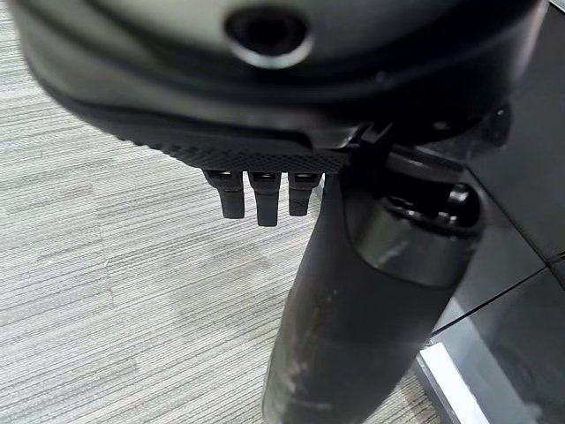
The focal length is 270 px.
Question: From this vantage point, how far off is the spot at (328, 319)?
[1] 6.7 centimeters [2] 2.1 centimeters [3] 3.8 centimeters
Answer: 1

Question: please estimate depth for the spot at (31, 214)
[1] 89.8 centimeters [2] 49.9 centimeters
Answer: 2

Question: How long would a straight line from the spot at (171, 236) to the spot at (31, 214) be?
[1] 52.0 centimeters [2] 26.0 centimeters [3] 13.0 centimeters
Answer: 2

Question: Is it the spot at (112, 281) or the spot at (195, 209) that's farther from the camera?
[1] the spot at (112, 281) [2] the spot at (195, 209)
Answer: 2

